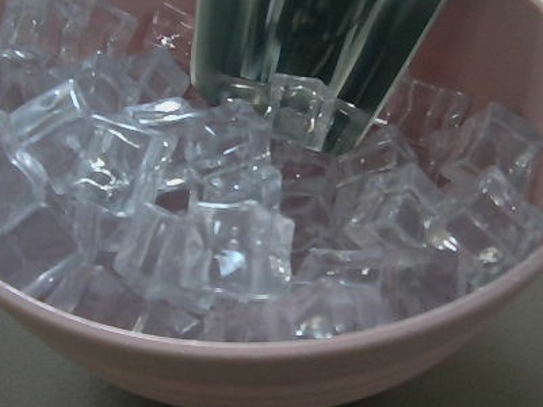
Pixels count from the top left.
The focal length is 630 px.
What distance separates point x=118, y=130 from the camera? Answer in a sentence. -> Point x=118, y=130 lies at roughly 8 inches from the camera.
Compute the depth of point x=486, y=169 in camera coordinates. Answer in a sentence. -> The photo places point x=486, y=169 at a depth of 8 inches.
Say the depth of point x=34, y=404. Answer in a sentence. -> Relative to the camera, point x=34, y=404 sits at a depth of 9 inches.
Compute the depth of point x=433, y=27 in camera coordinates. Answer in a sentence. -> From the lens, point x=433, y=27 is about 10 inches away.
